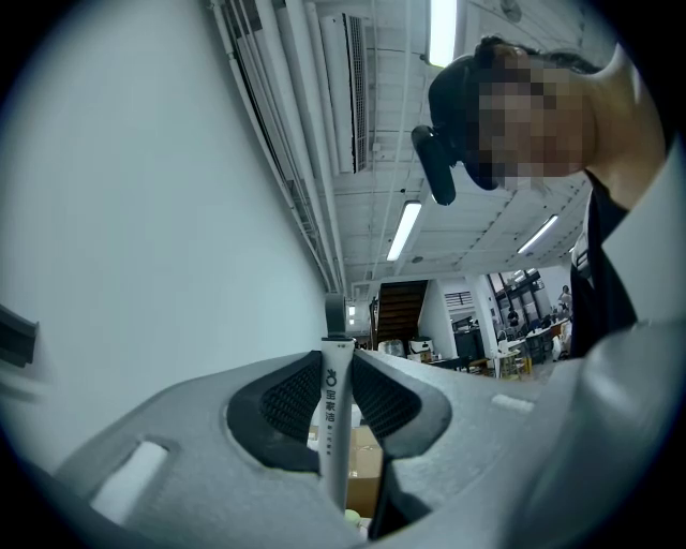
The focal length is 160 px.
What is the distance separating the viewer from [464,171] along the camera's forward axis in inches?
58.56

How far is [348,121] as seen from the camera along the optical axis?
101.9 centimetres

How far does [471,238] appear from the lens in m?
2.656

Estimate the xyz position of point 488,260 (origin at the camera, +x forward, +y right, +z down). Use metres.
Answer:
(3.287, 3.887, -0.313)

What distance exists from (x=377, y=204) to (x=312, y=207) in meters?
0.946

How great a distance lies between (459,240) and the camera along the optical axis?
273.0cm

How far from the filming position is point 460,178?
5.222ft

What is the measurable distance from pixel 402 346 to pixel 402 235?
9.871 feet

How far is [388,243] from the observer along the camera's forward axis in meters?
2.824

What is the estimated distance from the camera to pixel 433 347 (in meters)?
3.387

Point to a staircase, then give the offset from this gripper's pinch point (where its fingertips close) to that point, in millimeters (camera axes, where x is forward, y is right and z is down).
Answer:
(402, 306), offset (4127, 1788, 884)

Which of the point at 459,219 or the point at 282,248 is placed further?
the point at 459,219

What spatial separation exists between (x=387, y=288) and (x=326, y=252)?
2.441 meters

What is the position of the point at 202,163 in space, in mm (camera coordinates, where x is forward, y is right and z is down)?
(556, -651, -525)

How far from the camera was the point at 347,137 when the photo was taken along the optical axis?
3.737 feet

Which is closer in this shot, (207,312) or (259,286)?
(207,312)

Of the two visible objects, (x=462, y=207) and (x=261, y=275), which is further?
(x=462, y=207)

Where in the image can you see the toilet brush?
(334, 429)

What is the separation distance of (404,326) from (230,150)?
5.049 m
